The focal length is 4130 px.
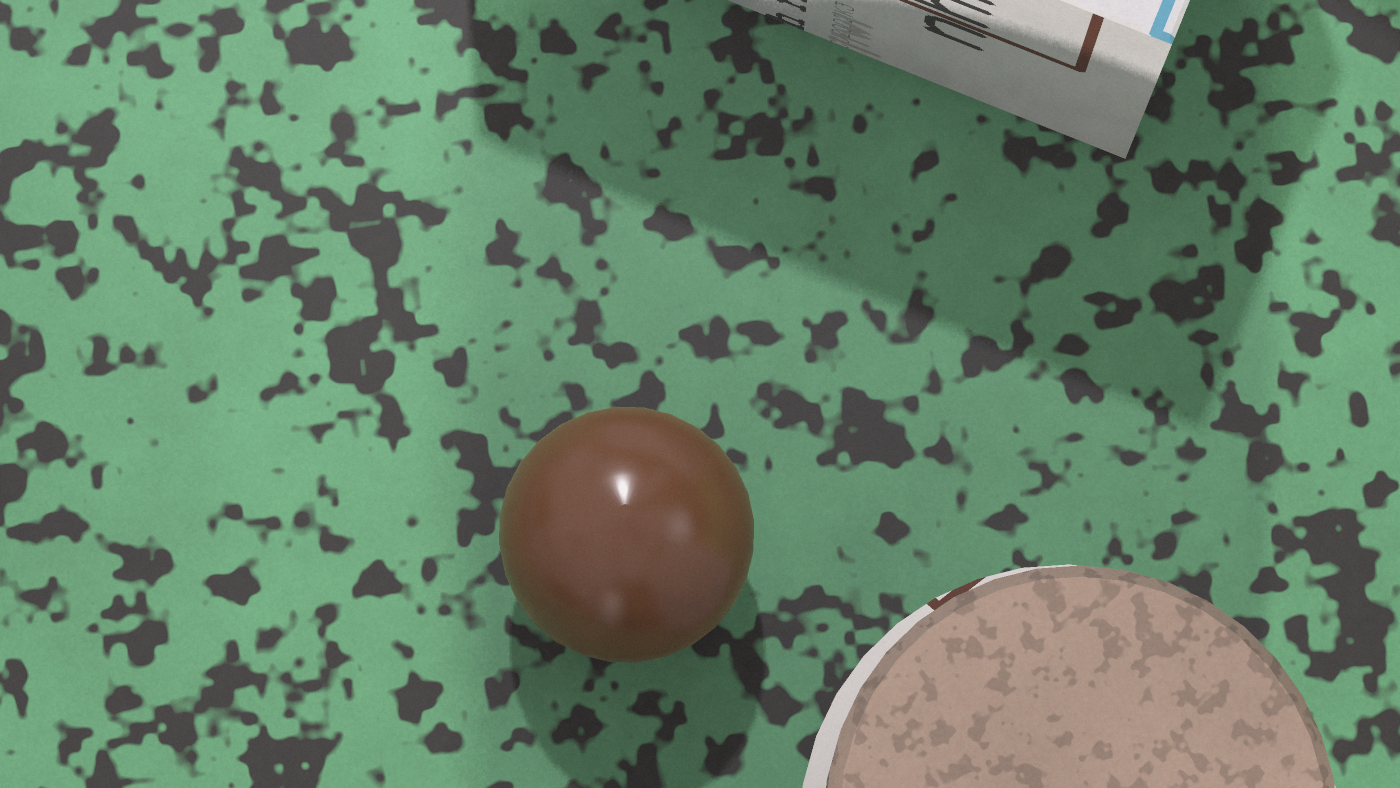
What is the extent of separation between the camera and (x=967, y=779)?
597 mm

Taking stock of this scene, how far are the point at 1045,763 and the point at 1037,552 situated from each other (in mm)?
118

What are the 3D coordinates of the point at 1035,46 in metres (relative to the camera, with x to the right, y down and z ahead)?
(0.056, -0.058, 0.688)

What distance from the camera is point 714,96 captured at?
730 millimetres

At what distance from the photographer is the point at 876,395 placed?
2.357 ft

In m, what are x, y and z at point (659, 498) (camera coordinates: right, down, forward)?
(-0.007, 0.017, 0.672)

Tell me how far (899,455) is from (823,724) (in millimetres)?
106

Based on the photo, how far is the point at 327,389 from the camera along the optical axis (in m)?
0.718

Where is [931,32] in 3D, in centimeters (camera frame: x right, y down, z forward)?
(3.9, -6.2, 70.3)

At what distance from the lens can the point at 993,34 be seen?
27.20 inches

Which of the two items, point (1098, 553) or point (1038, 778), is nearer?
point (1038, 778)

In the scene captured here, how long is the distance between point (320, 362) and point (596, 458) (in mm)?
68

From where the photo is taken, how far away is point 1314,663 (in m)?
0.709

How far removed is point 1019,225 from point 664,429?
0.275 feet

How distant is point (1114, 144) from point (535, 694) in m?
0.139

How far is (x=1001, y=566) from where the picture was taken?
71.2cm

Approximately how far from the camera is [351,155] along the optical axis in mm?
727

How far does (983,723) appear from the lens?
59.9 centimetres

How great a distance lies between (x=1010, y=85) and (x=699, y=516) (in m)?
0.099
